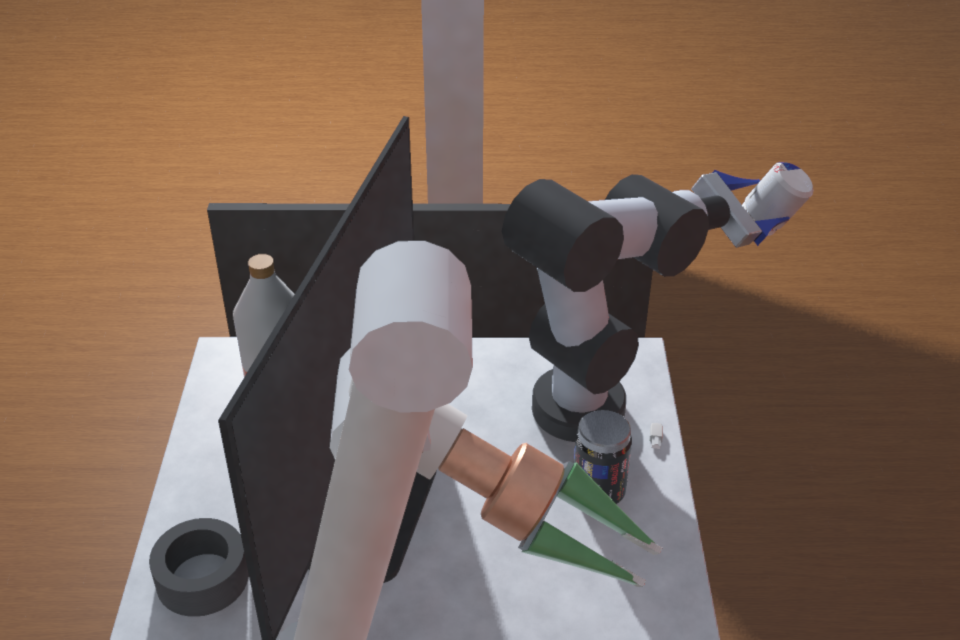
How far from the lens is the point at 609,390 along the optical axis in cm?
162.7

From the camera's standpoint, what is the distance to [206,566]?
1427mm

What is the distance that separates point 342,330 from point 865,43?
137.91 inches

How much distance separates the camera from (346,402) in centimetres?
100.2

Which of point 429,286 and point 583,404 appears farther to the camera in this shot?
point 583,404

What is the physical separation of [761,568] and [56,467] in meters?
1.567

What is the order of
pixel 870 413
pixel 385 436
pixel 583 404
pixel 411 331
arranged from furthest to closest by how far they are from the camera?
pixel 870 413 → pixel 583 404 → pixel 385 436 → pixel 411 331

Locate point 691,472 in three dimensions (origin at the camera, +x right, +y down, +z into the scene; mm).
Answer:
(477, 344, 2573)

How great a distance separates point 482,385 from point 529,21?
2.980 m

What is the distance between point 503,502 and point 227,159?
9.192ft

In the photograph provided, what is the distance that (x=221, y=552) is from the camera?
1.432 meters

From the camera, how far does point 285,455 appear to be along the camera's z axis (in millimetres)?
1182

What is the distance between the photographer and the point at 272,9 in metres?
4.466

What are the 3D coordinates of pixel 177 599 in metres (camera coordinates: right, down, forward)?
(-0.358, 0.331, 1.351)

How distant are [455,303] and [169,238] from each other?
8.523ft

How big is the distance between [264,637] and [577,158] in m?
2.595

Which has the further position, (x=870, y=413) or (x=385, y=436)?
(x=870, y=413)

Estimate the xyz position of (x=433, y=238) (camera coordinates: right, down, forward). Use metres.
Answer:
(-0.077, -0.136, 1.899)

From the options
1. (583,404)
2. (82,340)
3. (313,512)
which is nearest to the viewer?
(313,512)

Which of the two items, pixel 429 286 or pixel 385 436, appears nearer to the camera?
pixel 429 286

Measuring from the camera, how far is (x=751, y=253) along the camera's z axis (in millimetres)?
3221

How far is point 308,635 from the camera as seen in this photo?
1.064 metres

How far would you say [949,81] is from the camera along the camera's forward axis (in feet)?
13.178
